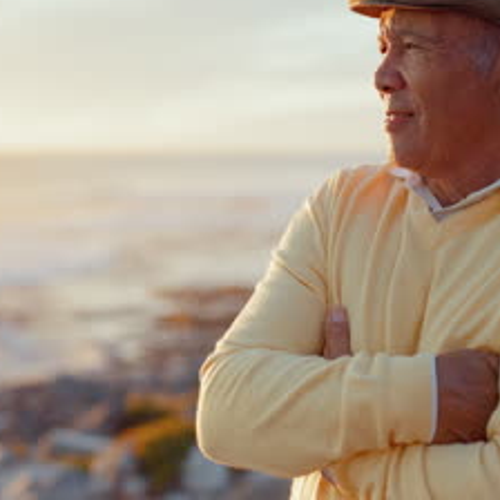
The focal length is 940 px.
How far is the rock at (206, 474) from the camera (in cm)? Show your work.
Edge pixels: (185, 460), (225, 486)
Actual size ≈ 30.3 cm
Size in the image = √((225 − 185)² + (486 − 460)²) = 48 px
Distance = focal length × actual size ÷ size in the image = 940 × 30.3 ÷ 48 = 593.4 cm
